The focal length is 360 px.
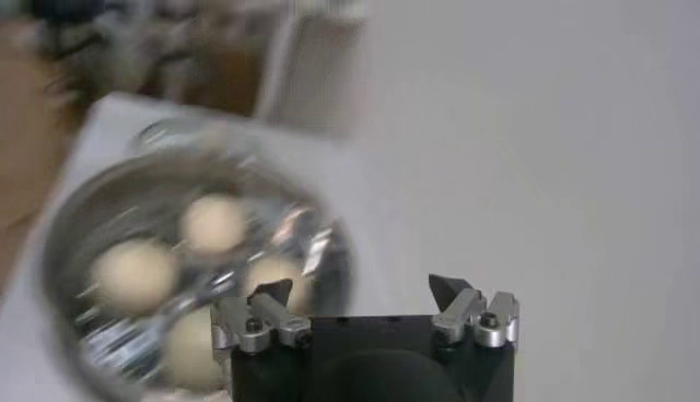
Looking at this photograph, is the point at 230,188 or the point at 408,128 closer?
the point at 230,188

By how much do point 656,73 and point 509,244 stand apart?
235mm

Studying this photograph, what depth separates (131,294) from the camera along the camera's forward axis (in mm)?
363

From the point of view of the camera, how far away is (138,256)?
380mm

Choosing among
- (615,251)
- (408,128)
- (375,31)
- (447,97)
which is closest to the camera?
(615,251)

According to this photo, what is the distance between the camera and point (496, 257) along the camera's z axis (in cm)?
49.0

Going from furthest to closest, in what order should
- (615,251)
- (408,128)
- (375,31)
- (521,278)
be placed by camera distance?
(375,31) → (408,128) → (521,278) → (615,251)

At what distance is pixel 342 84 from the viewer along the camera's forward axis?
1099mm

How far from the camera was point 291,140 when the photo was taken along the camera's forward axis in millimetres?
905

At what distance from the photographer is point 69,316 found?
341mm

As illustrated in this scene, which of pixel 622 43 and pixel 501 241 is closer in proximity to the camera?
pixel 622 43

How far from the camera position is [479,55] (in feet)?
1.80

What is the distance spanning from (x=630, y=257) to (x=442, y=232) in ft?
0.95

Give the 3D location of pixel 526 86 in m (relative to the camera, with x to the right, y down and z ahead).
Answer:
(0.225, -0.156, 0.462)

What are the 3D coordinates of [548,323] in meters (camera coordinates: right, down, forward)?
(0.225, 0.134, 0.410)

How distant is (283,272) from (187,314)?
107mm

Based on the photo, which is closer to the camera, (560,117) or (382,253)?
(560,117)

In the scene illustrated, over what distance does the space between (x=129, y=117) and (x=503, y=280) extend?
76.6cm

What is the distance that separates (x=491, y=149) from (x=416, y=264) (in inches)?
10.18

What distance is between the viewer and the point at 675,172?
0.31 metres

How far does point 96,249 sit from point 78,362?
5.10 inches

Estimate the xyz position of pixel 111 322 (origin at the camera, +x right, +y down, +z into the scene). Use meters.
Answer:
(-0.238, 0.114, 0.351)

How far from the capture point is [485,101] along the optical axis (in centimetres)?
53.1
